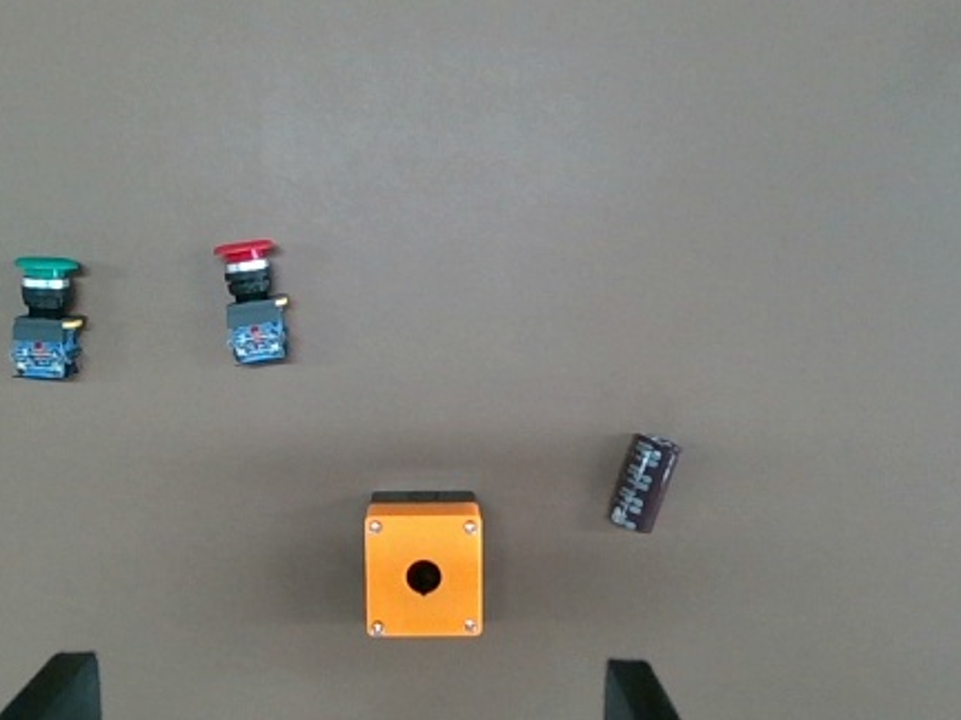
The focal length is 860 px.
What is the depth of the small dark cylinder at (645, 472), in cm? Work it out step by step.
Actual size ≈ 6.3 cm
Endpoints: (627, 529), (657, 439)
Size in pixels = sqrt((657 - 627)^2 + (529 - 439)^2) = 95 px
Depth = focal length * actual size / size in pixels = 860 * 6.3 / 95 = 57.0 cm
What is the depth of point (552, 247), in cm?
56.8
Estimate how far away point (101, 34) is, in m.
0.554
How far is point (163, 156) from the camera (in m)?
0.564
